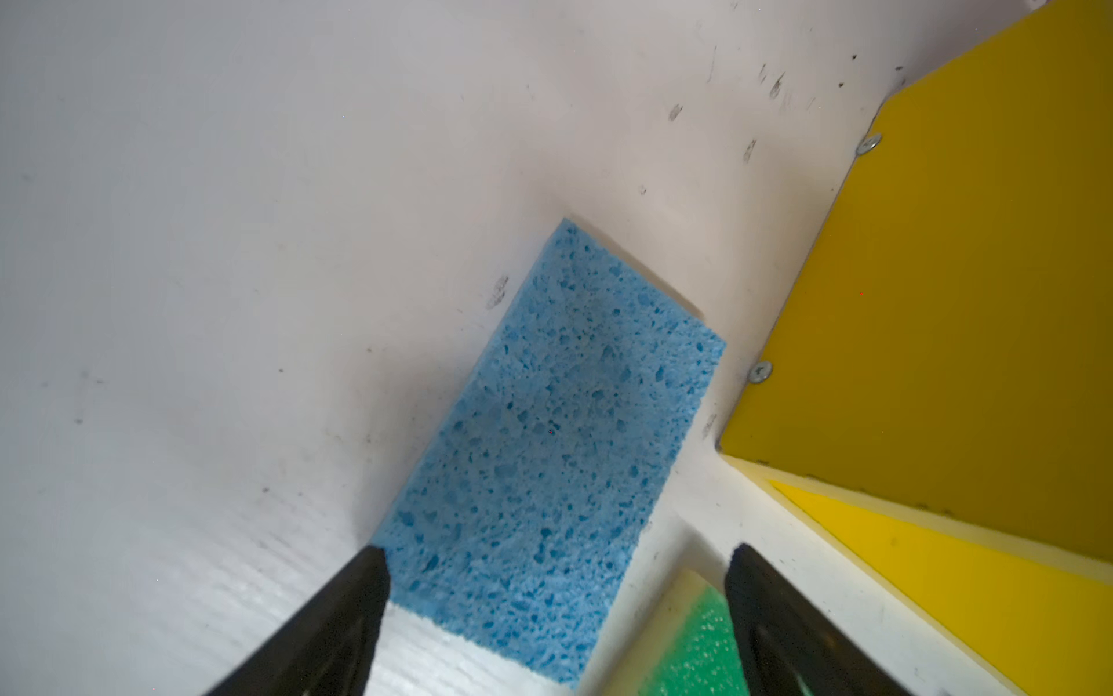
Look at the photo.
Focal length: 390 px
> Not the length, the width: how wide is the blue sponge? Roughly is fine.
I'd put it at 7cm.
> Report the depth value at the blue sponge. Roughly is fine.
Somewhere near 12cm.
